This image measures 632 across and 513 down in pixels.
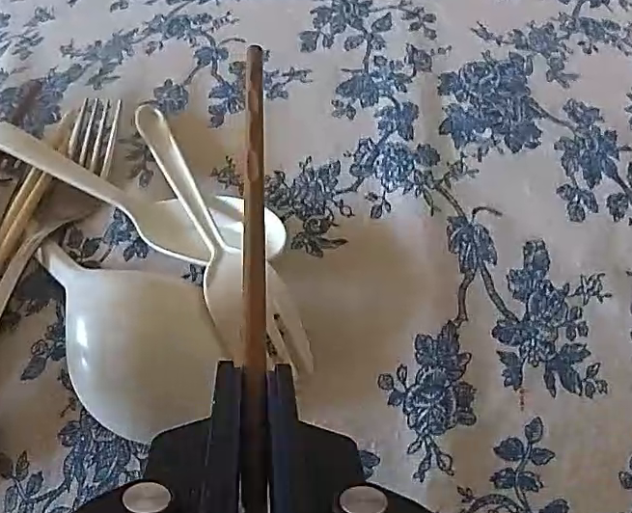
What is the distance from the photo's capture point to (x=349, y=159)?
0.238m

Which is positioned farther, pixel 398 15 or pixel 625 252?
pixel 398 15

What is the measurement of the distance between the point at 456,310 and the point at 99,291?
11.7 centimetres

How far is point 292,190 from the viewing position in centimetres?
23.0

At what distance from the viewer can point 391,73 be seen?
10.44 inches

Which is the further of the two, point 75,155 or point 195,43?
point 195,43

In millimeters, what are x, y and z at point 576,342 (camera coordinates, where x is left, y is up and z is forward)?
(-87, -29, 184)

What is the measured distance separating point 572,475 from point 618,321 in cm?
5.8

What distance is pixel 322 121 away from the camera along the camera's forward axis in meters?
0.251

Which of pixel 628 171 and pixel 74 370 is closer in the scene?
pixel 74 370

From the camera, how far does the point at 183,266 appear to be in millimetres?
213

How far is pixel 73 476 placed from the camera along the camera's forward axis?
6.62 inches

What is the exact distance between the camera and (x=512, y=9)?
29.5 centimetres

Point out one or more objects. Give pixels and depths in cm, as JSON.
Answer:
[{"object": "dark brown chopstick", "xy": [253, 204], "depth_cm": 15.9}]

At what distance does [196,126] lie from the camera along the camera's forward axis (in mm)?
256

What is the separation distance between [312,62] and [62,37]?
15.8 cm

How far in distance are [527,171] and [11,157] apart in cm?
23.0

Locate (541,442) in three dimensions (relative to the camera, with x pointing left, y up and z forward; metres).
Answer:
(-0.070, -0.056, 0.166)
